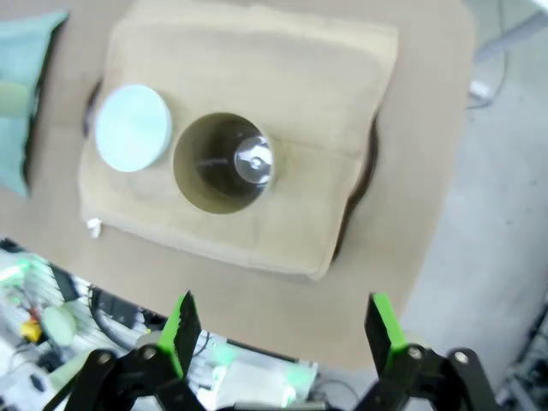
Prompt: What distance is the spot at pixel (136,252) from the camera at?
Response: It's about 453 mm away.

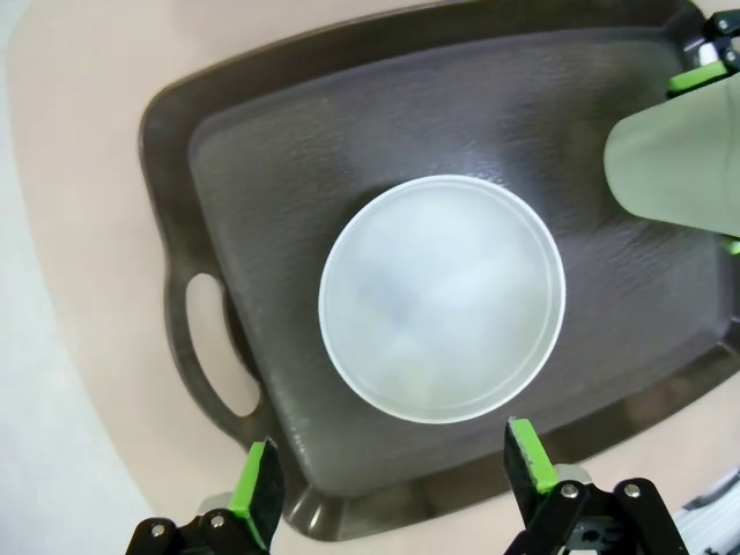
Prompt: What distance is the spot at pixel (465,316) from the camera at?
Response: It's about 238 mm away.

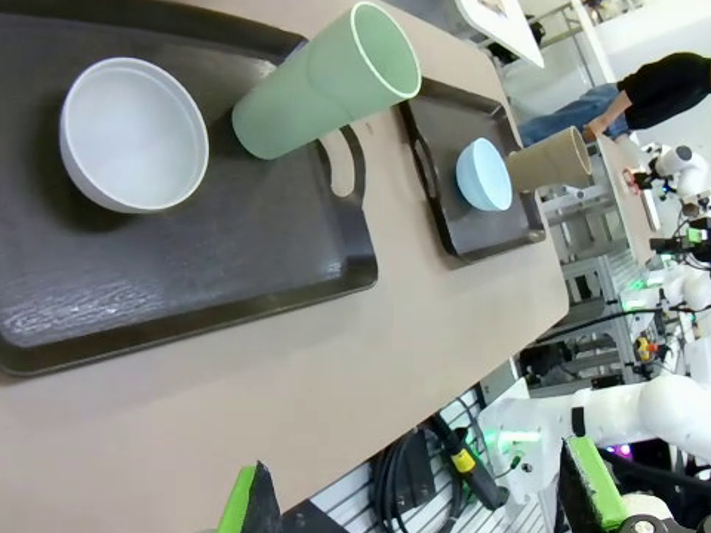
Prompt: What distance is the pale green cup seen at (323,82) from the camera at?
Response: It's about 428 mm away.

